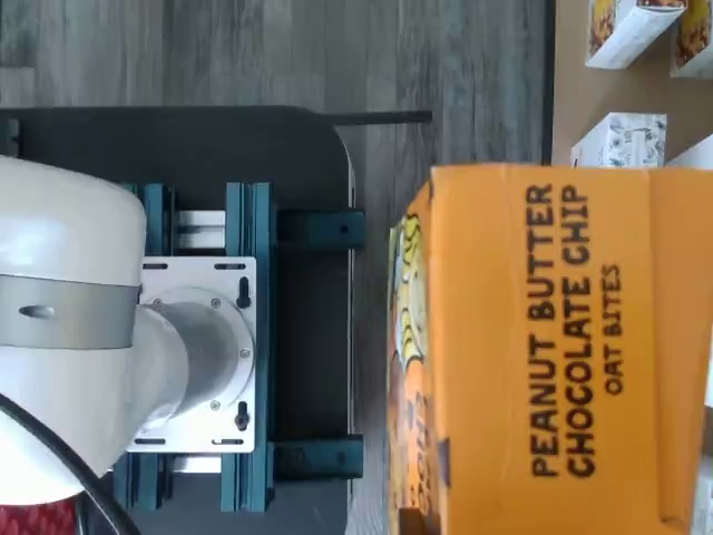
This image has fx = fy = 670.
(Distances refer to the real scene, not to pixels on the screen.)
<question>distance between point column 452, row 99 and point column 202, row 479? Use a full sentence.</question>
<answer>A straight line from point column 452, row 99 to point column 202, row 479 would be 26.4 inches long.</answer>
<question>Which sits closer to the camera, point column 686, row 23 or point column 218, row 97, in this frame? Use a full sentence.</question>
<answer>In the depth comparison of point column 686, row 23 and point column 218, row 97, the closer one is point column 686, row 23.</answer>
<question>Estimate how far from the lens point column 452, row 99 is. Use a full sentence.</question>
<answer>The photo places point column 452, row 99 at a depth of 41.4 inches.</answer>
<question>Between point column 302, row 223 and point column 686, row 23, what's the distance? Use a full sentence.</question>
<answer>Point column 302, row 223 and point column 686, row 23 are 24.2 inches apart.</answer>
<question>How much is the distance from point column 130, row 466 to point column 484, row 77? Use a full sentence.</question>
<answer>A straight line from point column 130, row 466 to point column 484, row 77 would be 29.7 inches long.</answer>
